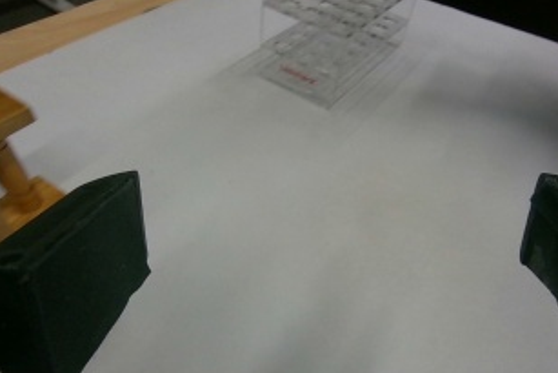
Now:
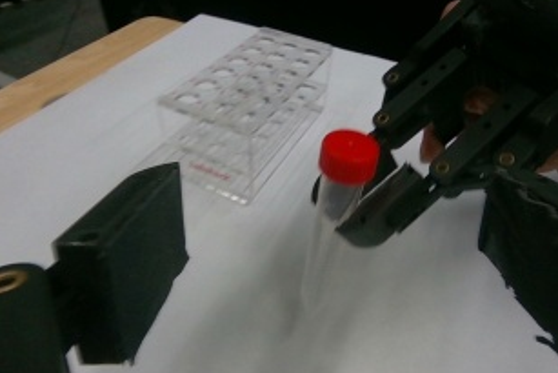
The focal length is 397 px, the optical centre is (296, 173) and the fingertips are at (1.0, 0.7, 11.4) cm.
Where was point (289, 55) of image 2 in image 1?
out of view
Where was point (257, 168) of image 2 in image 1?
[340, 79]
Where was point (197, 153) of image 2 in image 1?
[289, 58]
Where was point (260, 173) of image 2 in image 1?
[340, 86]
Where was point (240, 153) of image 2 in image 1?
[331, 61]
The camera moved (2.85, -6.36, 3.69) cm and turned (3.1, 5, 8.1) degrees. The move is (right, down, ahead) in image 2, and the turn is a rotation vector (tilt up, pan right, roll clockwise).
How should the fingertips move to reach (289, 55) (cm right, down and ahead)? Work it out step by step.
Match in image 1: out of view, so can't triangulate
Estimated depth ≈ 35.5 cm
Right of the camera = (x - centre x) · depth / focal length = (289 - 296) · 35.5 / 397 = -0.6 cm
Down from the camera = (y - centre y) · depth / focal length = (55 - 173) · 35.5 / 397 = -10.6 cm
Offset = (right, down, depth) - fingertips = (-0.6, -10.6, 35.5) - (1.0, 0.7, 11.4) = (-1.6, -11.3, 24.1) cm
If I closed now, would that point be between the fingertips? no
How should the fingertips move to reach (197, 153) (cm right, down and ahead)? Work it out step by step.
Match in image 1: (289, 58)
Lens distortion: small
With the camera's turn undone = (289, 58) rotated by (-3.1, -5, -8.1) degrees = (240, 85)
Parallax in y = 85 - 153 = -68 px
Pixels from centre = 85 - 173 = -88 px
Depth = (focal length · move down - pixels from centre · move ahead) / parallax = (397 · (-6.36) - (-88) · 3.69) / (-68) = (-2524.92 - (-324.72)) / (-68) = -2200.2 / (-68) = 32.4 cm
Right of the camera = (x - centre x) · depth / focal length = (197 - 296) · 32.4 / 397 = -8.1 cm
Down from the camera = (y - centre y) · depth / focal length = (153 - 173) · 32.4 / 397 = -1.6 cm
Offset = (right, down, depth) - fingertips = (-8.1, -1.6, 32.4) - (1.0, 0.7, 11.4) = (-9.1, -2.3, 21.0) cm
If I closed now, would that point be between the fingertips? no
